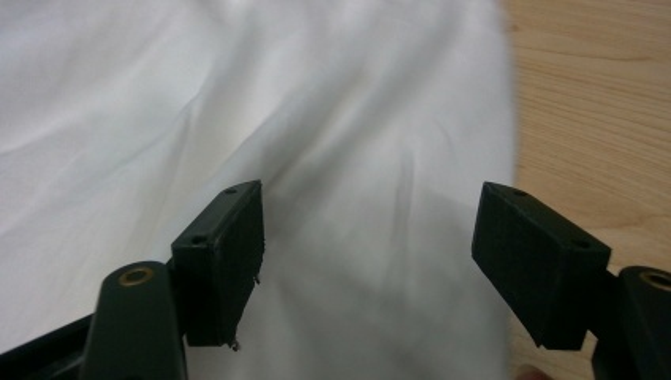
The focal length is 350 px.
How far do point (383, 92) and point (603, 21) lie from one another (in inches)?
5.55

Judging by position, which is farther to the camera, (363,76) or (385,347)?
(363,76)

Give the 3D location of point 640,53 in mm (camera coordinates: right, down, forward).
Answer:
(164, -73, 183)

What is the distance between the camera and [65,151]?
17.2 centimetres

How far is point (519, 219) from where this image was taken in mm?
80

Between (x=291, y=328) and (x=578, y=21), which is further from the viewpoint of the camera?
(x=578, y=21)

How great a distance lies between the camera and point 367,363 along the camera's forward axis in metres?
0.123

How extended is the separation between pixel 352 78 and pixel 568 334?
0.147m

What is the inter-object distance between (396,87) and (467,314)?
0.365 feet

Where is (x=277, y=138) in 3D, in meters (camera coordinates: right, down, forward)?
(-0.027, -0.024, 0.162)

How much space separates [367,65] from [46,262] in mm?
172

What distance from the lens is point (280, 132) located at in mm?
163

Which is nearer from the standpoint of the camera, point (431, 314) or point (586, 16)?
point (431, 314)

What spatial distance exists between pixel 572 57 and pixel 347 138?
0.131 m

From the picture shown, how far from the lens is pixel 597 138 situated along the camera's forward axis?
0.155m

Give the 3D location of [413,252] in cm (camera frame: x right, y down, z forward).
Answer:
(3.1, 2.5, 13.6)

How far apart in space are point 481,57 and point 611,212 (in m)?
0.099

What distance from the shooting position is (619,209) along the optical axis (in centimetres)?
13.6

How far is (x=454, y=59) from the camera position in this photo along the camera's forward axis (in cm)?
18.5

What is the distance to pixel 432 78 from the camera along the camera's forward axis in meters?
0.179

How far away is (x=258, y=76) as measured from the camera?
0.189 meters
